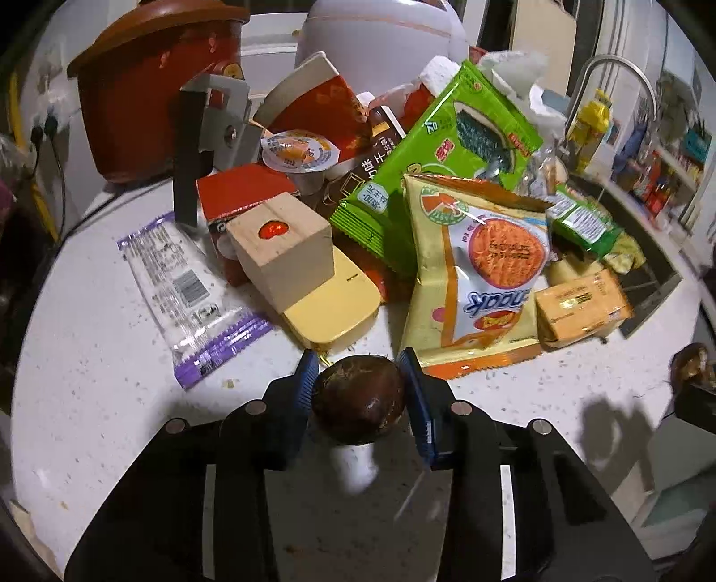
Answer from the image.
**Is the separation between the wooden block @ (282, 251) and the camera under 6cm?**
no

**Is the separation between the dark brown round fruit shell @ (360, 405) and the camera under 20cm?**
yes

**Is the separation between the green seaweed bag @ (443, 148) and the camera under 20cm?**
yes

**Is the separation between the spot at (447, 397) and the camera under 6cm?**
no

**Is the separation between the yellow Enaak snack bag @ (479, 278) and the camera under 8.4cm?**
no

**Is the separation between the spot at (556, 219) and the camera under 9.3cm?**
no

